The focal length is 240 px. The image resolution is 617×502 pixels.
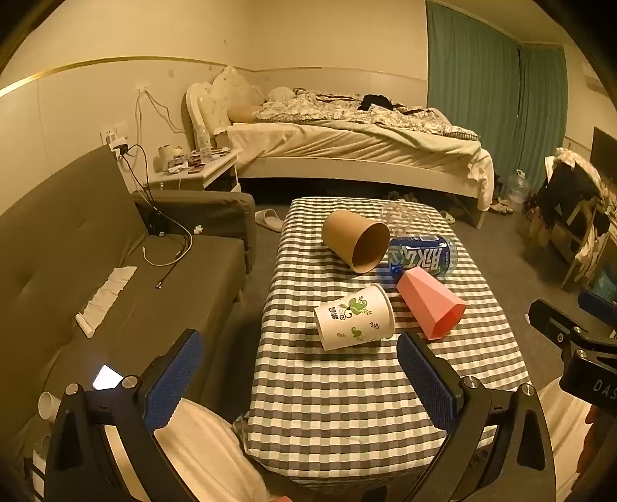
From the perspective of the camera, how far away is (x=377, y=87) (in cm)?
211.7

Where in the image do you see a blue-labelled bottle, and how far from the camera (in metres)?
[422,255], 0.327 metres

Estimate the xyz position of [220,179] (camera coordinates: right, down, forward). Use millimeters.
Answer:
(-499, -527, 1366)

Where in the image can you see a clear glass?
[405, 218]

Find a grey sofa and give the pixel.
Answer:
[71,238]

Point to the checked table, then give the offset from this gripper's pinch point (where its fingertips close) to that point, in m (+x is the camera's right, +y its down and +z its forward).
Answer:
[347,406], offset (0.052, 0.120, 0.090)

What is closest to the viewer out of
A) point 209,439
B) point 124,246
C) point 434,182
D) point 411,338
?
point 411,338

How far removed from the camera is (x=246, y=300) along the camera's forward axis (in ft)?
3.403

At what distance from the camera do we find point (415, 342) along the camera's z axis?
0.088 meters

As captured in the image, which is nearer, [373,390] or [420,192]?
[373,390]

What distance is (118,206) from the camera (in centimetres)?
71.3

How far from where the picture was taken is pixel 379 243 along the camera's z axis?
392 mm

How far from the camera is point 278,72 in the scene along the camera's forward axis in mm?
2121

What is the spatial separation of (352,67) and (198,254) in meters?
2.732

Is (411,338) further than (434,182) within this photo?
No

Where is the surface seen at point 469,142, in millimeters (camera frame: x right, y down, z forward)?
(1124, -805, 1123)

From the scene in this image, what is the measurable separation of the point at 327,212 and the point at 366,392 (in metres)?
0.408

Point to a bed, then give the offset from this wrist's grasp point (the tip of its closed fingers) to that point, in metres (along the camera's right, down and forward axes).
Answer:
(347, 143), offset (0.292, -0.770, 1.174)

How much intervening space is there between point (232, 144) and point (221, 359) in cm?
128.9

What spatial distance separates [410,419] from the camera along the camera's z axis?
199 mm

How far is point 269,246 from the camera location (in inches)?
52.44

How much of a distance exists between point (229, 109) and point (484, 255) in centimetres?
214.7

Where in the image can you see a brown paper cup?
[357, 241]
